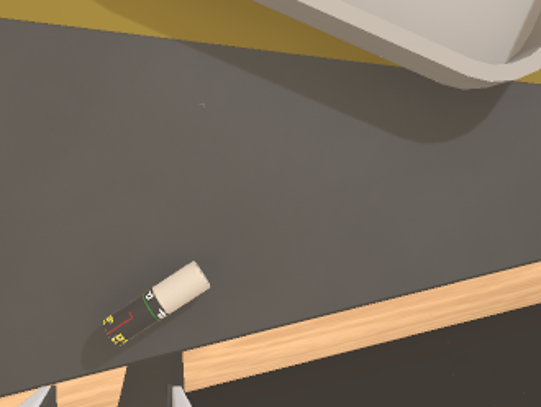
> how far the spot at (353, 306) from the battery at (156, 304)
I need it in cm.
Estimated: 9.5 cm.
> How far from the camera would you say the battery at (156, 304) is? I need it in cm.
I'd estimate 22.2 cm.
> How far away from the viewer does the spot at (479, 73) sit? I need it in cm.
Approximately 23.7 cm.
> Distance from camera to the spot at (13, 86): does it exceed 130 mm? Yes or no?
yes
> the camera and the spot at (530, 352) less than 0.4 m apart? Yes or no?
no
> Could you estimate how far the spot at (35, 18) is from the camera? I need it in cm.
I'd estimate 21.8 cm.
